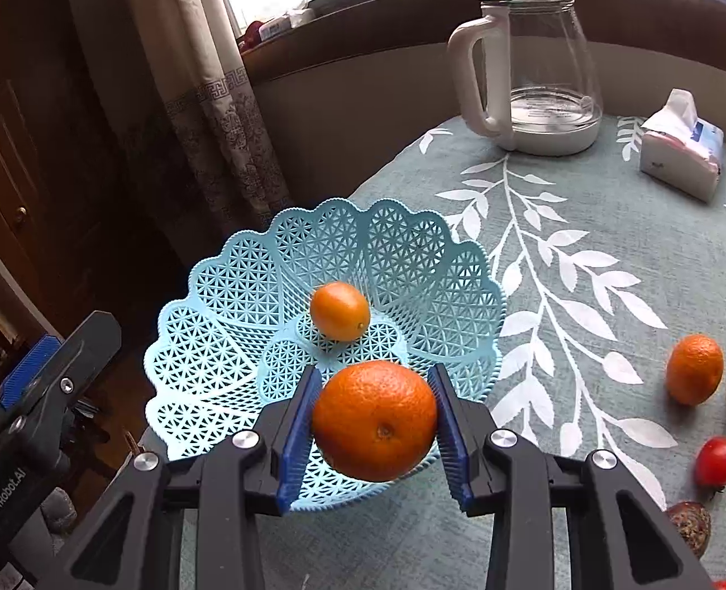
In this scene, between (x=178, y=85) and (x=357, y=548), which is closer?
(x=357, y=548)

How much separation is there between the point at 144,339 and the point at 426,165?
1669mm

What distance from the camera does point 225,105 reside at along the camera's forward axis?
73.9cm

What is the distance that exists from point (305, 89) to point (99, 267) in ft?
3.933

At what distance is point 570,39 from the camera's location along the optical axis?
239mm

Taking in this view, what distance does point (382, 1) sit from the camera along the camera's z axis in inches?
18.71

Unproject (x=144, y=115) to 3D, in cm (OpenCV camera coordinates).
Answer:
(-82.6, -66.3, 96.8)

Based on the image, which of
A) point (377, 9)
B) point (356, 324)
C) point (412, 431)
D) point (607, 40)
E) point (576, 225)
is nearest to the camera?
point (412, 431)

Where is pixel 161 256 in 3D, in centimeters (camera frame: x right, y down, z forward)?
(-96.9, -18.0, 144.4)

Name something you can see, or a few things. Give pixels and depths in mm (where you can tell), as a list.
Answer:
- tissue pack (682, 151)
- light-blue lattice basket (210, 309): 239 mm
- cherry tomato (718, 459)
- glass kettle (533, 67)

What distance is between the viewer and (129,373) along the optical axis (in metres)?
1.289

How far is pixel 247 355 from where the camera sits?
0.785 feet

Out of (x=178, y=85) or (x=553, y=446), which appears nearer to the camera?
(x=553, y=446)

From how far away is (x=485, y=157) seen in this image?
1.164 feet

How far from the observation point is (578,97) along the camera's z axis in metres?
0.282

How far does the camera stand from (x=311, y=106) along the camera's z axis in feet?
2.525

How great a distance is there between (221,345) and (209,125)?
2.950 ft

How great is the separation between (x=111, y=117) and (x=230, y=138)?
2.545 ft
